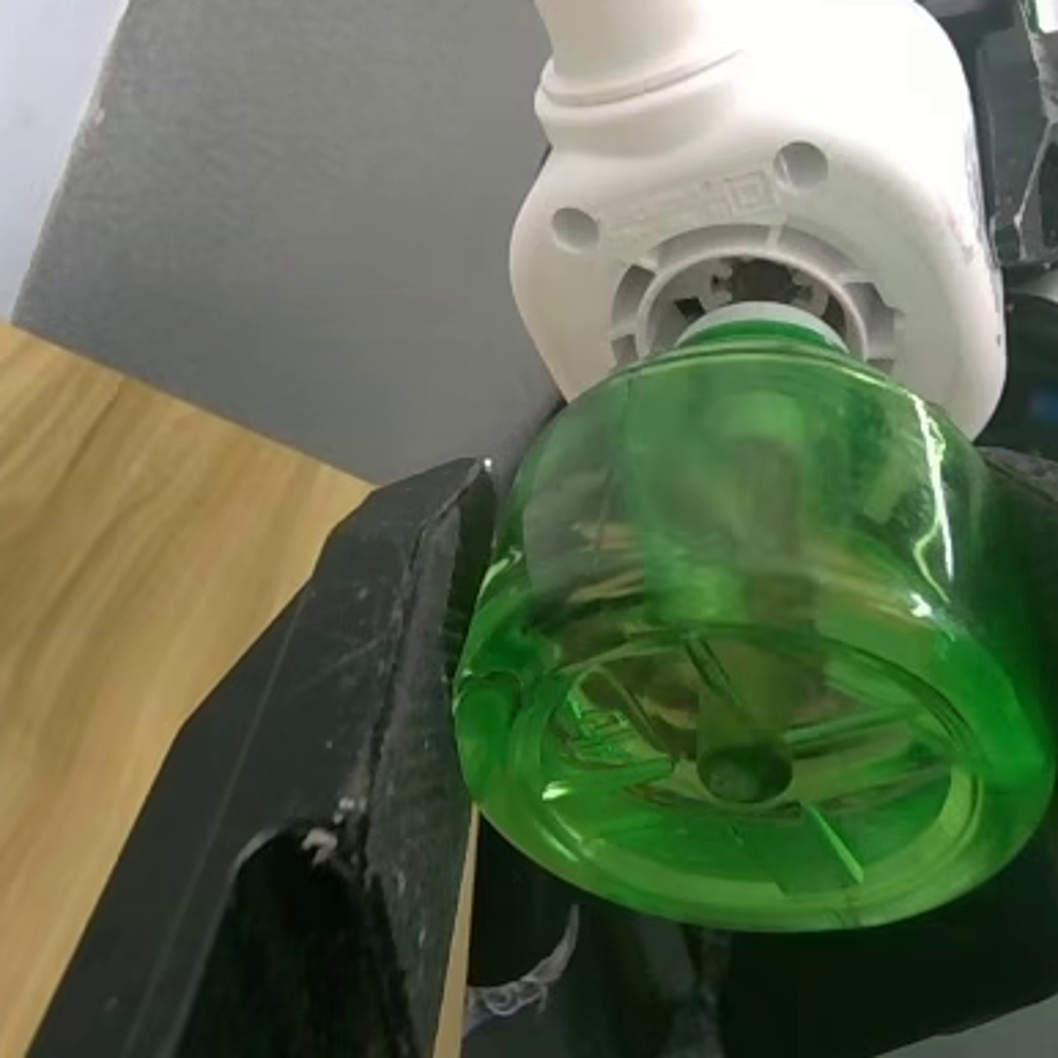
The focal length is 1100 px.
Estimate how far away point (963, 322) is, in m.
0.120
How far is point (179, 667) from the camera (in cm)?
39.4
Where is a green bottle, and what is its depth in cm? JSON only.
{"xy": [749, 708], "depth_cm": 7.8}
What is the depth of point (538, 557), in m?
0.081
